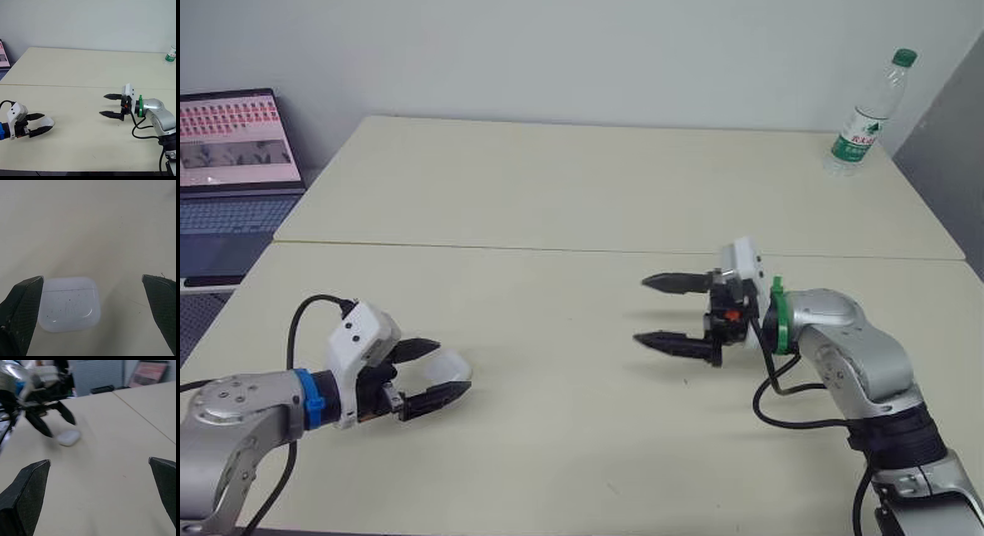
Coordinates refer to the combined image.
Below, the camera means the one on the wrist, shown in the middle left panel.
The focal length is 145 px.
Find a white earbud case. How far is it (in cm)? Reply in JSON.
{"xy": [69, 303], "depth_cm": 12.1}
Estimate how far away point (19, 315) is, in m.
0.06
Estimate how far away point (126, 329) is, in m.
0.12
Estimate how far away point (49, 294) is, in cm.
12.2
